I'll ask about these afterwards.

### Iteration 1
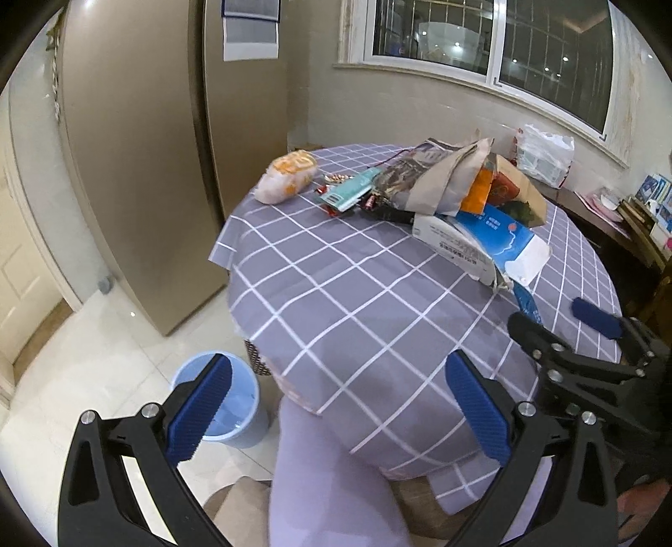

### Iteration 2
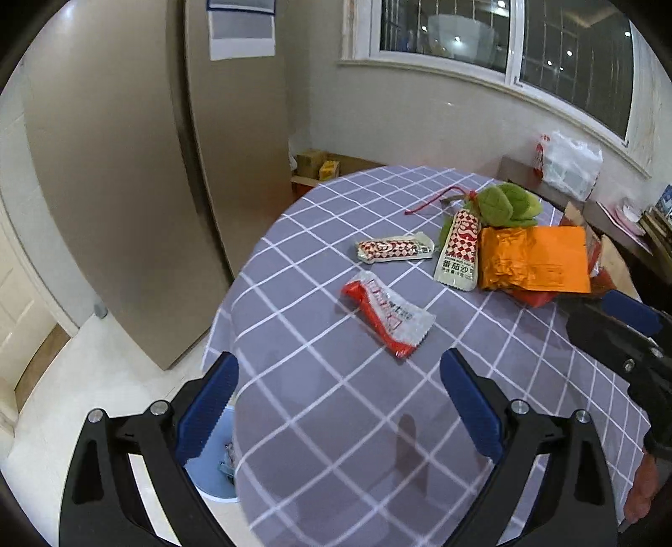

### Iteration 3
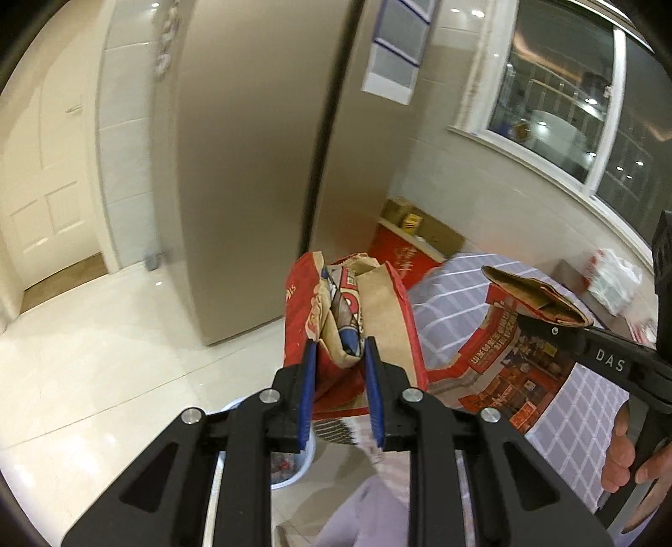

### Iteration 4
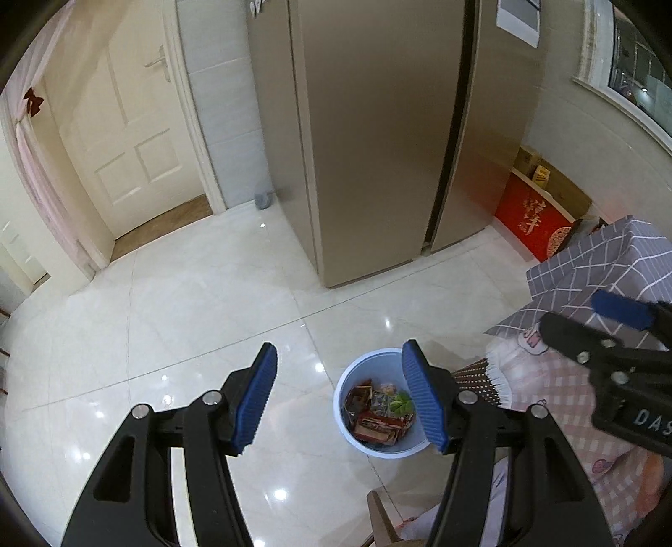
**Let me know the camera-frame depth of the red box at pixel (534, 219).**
39 inches

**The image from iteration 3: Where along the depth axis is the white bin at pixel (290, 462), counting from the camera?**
25 inches

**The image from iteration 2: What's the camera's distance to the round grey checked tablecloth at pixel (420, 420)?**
5 inches

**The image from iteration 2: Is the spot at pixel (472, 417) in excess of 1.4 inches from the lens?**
yes

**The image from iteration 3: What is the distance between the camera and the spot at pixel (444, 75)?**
40 inches

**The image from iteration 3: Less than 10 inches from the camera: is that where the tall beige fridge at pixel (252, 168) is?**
no

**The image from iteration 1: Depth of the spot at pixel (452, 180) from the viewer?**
7 inches

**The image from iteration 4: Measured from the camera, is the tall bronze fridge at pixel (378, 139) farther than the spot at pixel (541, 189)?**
no

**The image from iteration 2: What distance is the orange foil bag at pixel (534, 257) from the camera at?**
6 inches

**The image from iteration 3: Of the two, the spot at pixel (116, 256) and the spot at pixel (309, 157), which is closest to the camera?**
the spot at pixel (309, 157)

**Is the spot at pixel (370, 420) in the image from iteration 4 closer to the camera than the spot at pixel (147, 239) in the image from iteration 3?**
yes

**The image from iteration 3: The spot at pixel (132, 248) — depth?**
43 inches

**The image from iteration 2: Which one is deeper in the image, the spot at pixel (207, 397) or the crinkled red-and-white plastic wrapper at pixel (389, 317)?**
the crinkled red-and-white plastic wrapper at pixel (389, 317)

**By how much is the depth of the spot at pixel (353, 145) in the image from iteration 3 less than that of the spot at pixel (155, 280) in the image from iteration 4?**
9 inches

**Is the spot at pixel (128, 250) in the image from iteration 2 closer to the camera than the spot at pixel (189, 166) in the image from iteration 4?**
yes

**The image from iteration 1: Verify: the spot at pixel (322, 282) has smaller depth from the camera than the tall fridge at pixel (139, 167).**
yes

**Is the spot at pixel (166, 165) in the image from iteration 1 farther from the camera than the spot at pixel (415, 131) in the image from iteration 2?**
no

